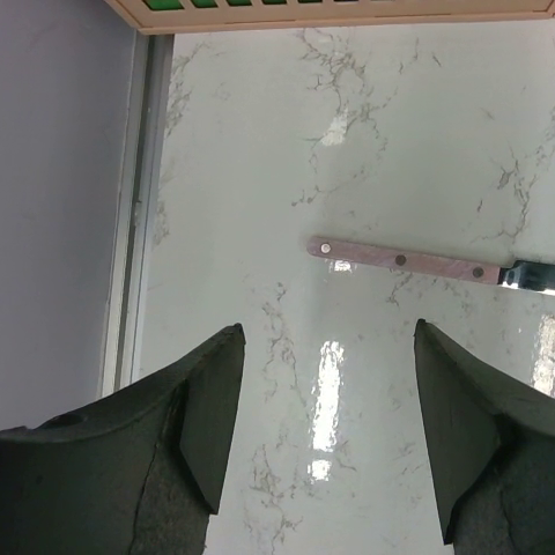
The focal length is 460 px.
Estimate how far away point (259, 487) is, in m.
0.295
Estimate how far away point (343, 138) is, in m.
0.280
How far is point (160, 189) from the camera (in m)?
0.294
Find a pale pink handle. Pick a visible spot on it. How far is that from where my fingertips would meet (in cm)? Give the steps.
Where the fingertips would meet: pixel (327, 336), depth ≈ 14.9 cm
Pale pink handle: pixel (407, 260), depth ≈ 27.4 cm
Forward = object depth - fingertip depth = 27.4 - 14.9 = 12.5 cm
Right of the fingertips ≈ 4.7 cm
Down from the fingertips ≈ -3.0 cm
Total distance = √(forward² + right² + down²) = √(12.5² + 4.7² + (-3.0)²) = 13.7 cm
